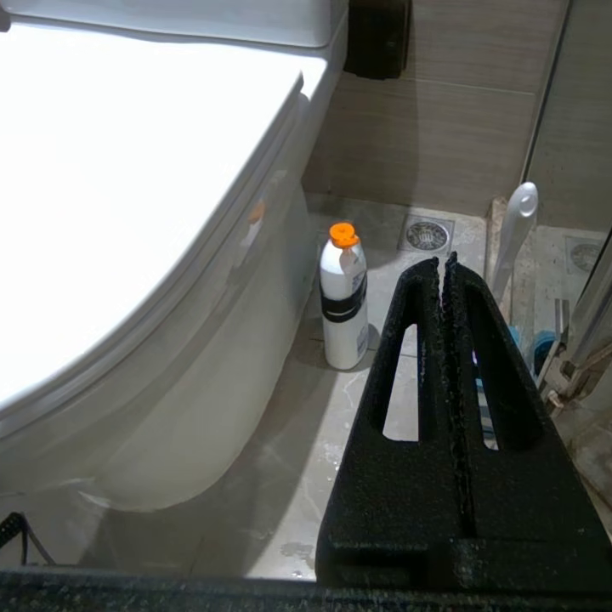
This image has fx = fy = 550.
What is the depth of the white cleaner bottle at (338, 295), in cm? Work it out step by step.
Real size ≈ 5.7 cm
Endpoints: (320, 296), (365, 295)
Size in pixels = √((365 − 320)² + (296 − 295)²) = 45 px
Depth = focal length × real size / size in pixels = 550 × 5.7 / 45 = 69.7 cm
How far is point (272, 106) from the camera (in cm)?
49.3
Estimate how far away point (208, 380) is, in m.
0.60
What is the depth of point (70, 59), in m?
0.54
